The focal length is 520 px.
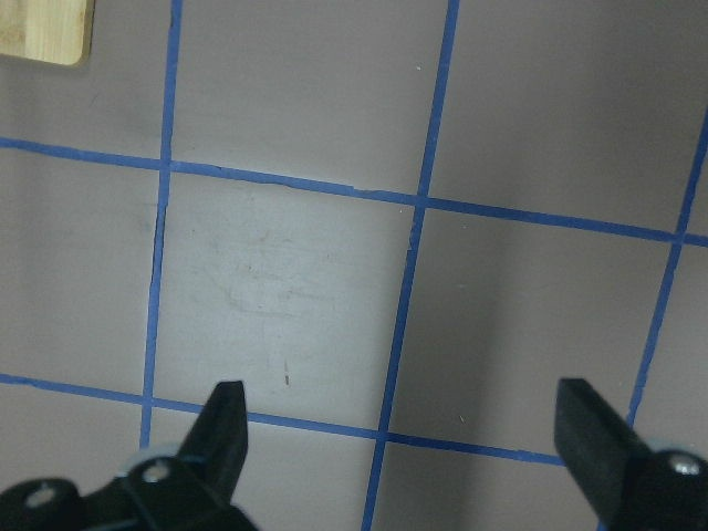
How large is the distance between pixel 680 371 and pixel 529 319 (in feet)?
0.519

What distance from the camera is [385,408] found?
516 mm

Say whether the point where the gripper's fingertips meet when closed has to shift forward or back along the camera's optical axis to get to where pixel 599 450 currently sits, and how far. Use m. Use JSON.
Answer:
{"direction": "back", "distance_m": 0.043}

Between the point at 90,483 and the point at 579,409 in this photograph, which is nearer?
the point at 579,409

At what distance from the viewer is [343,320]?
19.68 inches

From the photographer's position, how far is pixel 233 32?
0.455 m

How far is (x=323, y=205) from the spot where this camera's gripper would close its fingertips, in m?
0.338

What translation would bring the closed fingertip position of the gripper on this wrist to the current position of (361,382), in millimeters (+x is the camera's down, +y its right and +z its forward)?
(79, -13, 352)

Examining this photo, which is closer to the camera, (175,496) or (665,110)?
(175,496)

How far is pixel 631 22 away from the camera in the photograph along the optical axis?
444 mm

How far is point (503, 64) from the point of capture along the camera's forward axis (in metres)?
0.453

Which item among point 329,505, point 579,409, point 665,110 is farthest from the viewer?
point 329,505

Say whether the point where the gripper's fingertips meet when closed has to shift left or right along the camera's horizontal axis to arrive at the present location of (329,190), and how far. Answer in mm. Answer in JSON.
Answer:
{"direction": "left", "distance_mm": 43}

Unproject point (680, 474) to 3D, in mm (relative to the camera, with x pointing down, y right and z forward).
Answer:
(39, 58, 94)

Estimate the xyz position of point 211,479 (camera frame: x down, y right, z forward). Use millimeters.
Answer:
(47, -33, 113)

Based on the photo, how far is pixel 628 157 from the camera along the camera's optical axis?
465 millimetres

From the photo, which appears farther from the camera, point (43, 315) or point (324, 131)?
point (43, 315)

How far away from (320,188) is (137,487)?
39.9cm

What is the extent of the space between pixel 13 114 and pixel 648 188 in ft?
1.918

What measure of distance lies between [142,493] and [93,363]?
0.485 meters

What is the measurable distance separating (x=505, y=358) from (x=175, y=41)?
1.386 feet

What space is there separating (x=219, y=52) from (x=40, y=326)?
31.9 centimetres

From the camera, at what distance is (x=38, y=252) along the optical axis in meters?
0.496

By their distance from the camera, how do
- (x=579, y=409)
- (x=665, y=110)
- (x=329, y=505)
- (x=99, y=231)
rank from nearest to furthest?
(x=579, y=409) → (x=665, y=110) → (x=99, y=231) → (x=329, y=505)

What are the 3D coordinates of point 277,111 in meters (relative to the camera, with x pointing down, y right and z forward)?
(-0.137, -0.077, 0.466)

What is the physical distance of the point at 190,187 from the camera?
0.481 meters

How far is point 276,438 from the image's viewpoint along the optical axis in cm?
52.5
